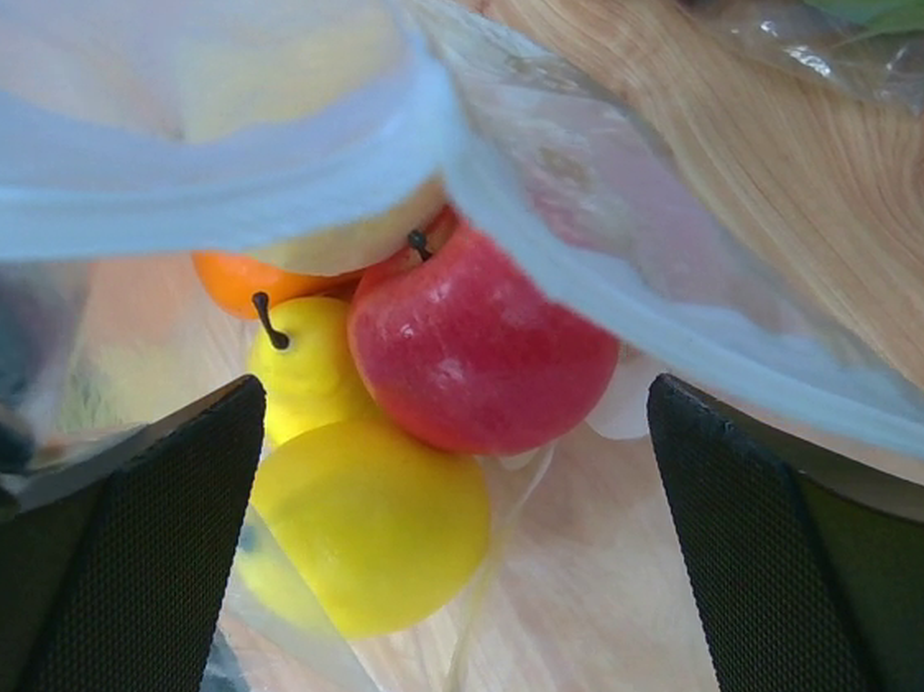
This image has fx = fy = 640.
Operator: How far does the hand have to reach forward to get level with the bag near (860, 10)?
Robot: 0.127 m
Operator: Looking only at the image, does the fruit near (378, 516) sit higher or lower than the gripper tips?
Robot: lower
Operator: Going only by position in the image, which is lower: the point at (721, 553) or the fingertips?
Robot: the point at (721, 553)
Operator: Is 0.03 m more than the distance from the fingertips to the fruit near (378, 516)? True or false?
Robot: false
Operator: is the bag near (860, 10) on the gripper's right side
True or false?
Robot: true
